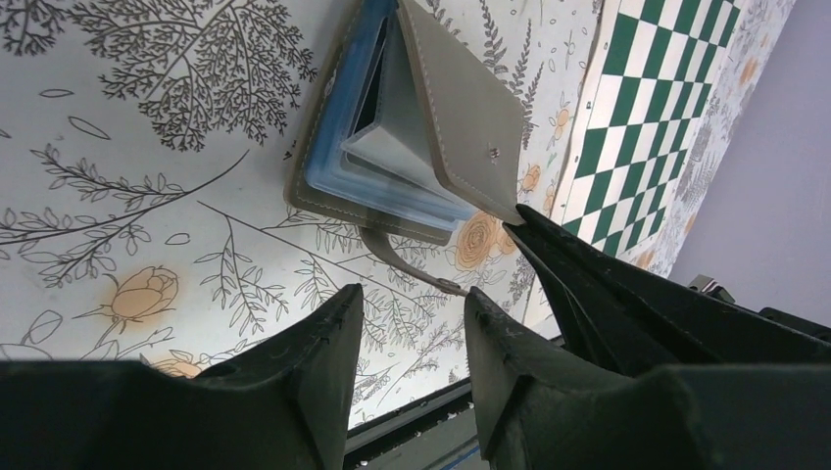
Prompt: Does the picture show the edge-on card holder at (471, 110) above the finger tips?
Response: yes

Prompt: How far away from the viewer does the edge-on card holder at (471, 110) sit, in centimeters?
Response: 14.4cm

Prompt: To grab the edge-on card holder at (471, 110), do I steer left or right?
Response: right

